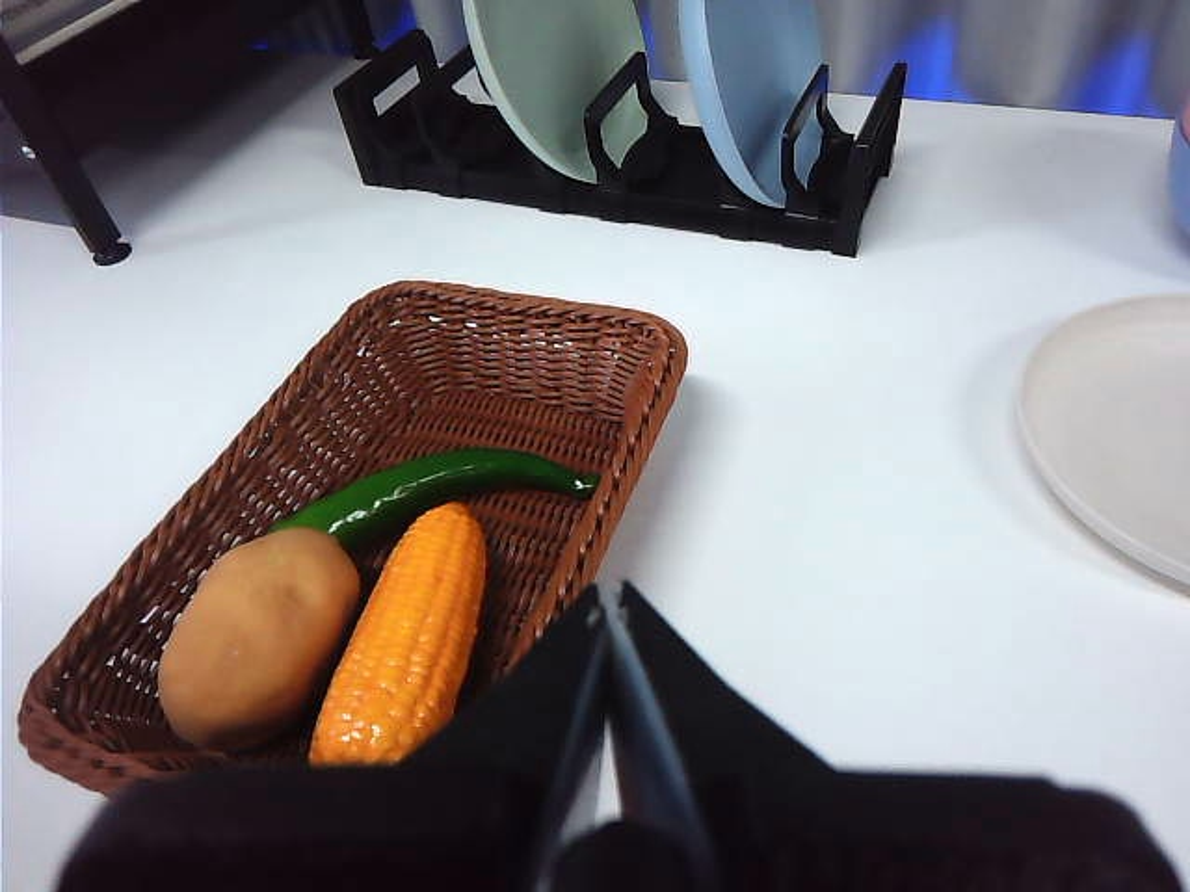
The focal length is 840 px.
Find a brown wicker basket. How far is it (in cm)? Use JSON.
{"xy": [428, 367], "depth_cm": 49.4}
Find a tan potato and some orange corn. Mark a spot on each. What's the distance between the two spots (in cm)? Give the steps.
Tan potato: pixel (253, 642), depth ≈ 31.7 cm
Orange corn: pixel (402, 668), depth ≈ 31.6 cm
Gap in the image plane ≈ 5.7 cm
Depth gap = 31.7 − 31.6 = 0.1 cm
Total distance = √(gap in the image plane² + depth gap²) = √(5.7² + 0.1²) = 5.7 cm
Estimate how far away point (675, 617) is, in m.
0.394
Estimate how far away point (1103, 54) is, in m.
0.659
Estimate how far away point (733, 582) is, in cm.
40.4
